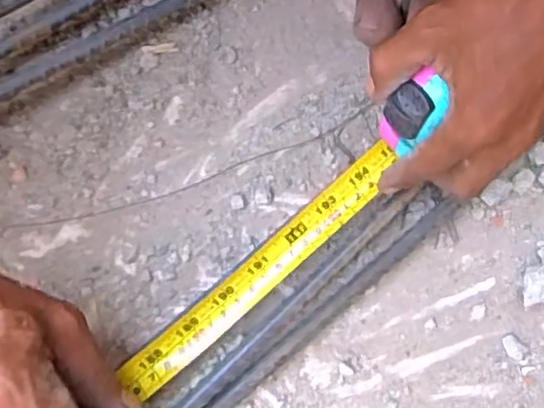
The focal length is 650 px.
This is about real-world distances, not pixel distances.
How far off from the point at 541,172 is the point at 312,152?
0.150 meters

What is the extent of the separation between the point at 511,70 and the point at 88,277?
287 mm

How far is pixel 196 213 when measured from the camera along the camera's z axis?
435mm

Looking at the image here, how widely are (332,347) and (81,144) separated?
0.212m

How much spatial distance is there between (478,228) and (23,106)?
0.311 meters

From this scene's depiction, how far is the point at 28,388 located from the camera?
0.317 meters

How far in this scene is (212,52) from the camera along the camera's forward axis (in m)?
0.465

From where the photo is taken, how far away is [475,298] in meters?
0.382

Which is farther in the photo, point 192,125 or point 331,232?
point 192,125

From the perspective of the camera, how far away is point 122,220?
44.5 cm

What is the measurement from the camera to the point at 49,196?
0.457 m

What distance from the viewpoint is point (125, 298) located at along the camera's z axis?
428mm

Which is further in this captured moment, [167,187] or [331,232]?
[167,187]

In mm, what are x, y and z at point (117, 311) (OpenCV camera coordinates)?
(-86, 62, 427)

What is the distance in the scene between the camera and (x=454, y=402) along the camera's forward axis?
14.57 inches

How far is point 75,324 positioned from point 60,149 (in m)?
0.146

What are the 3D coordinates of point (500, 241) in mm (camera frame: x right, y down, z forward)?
(143, 24, 387)

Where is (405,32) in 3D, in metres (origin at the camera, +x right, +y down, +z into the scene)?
(0.062, -0.081, 0.291)

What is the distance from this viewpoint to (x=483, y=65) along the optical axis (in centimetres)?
27.6

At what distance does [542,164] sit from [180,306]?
24.0 cm
